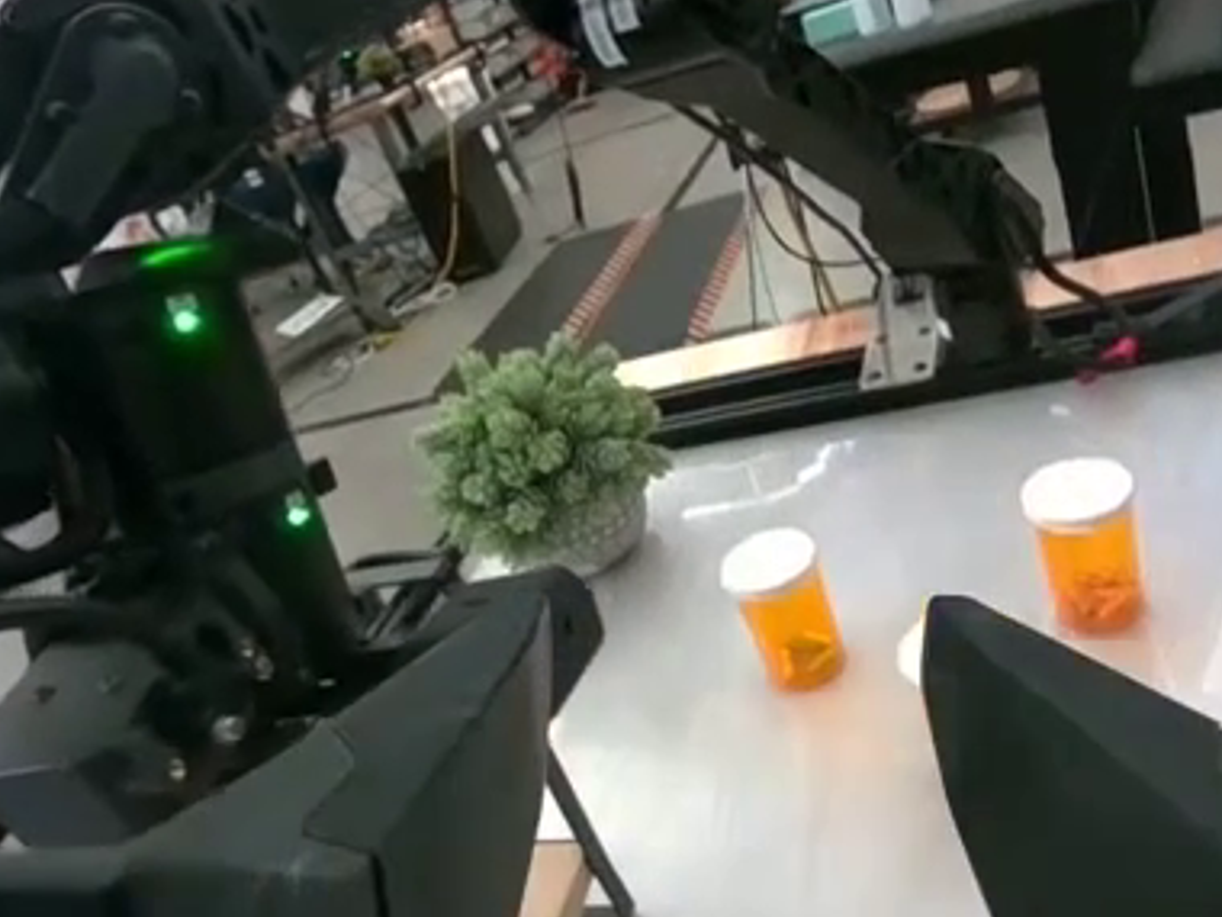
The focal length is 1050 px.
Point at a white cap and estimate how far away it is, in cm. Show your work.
Position in the image: (1075, 493)
Edges: (1021, 493), (1133, 493)
Size in pixels = 1133 − 1021 = 112 px
Actual size ≈ 4.6 cm
Depth = focal length × actual size ÷ size in pixels = 1050 × 4.6 ÷ 112 = 43.1 cm
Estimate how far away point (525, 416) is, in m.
0.596
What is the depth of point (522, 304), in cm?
398.7
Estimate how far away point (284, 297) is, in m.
4.778
